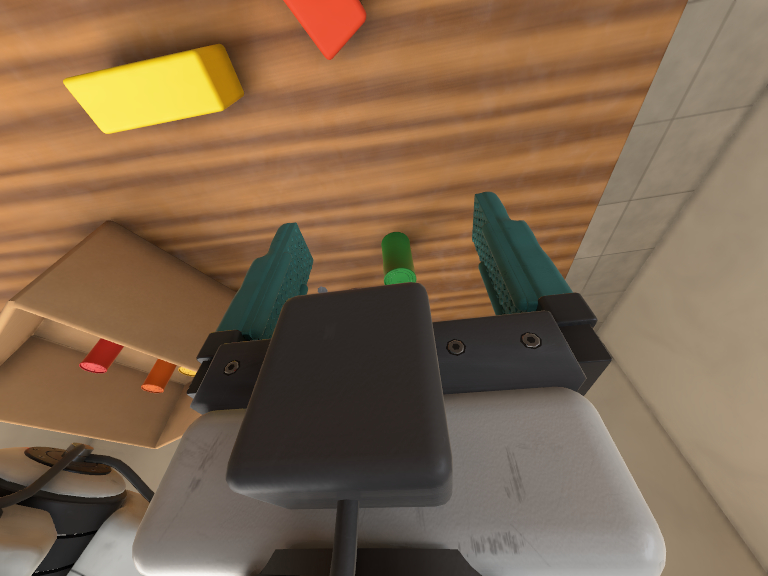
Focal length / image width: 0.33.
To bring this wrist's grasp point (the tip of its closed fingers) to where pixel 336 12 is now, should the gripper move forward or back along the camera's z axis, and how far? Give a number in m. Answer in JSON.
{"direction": "forward", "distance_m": 0.127}

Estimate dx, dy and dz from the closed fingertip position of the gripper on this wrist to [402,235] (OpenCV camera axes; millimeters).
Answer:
(38, -80, 434)

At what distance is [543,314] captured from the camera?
7.1cm

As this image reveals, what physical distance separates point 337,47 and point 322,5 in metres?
0.03

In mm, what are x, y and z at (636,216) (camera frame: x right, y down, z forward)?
(1329, -376, 1446)

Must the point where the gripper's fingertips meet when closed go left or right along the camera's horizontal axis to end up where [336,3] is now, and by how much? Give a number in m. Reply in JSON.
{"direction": "left", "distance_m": 0.049}

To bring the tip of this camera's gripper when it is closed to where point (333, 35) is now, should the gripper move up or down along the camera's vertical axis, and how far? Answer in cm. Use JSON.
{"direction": "up", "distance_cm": 23.7}

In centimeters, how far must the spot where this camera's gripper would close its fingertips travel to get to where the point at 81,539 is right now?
29.5

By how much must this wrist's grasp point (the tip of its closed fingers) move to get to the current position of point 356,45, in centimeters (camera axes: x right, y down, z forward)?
(-3.9, -29.9, 22.1)

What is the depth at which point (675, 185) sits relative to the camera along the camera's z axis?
4.365 ft

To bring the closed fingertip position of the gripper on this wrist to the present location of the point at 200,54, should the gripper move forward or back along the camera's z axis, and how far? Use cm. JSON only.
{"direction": "forward", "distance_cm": 15.8}

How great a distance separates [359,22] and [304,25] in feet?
0.19

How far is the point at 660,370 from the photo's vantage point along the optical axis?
5.527ft

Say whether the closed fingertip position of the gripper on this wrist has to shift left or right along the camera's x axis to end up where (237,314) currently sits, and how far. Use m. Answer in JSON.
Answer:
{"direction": "left", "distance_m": 0.057}

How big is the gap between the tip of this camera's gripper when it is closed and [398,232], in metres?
0.45

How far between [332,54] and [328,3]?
0.04 m

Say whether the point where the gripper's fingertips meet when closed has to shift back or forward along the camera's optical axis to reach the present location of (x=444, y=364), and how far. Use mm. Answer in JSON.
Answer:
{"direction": "back", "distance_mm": 89}

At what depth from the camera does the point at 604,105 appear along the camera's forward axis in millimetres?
441

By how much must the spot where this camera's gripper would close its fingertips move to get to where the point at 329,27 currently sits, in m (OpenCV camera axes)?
(-0.059, -0.242, 0.135)

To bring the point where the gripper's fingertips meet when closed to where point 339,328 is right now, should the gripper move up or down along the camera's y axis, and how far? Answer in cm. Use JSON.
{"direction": "down", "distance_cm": 4.0}
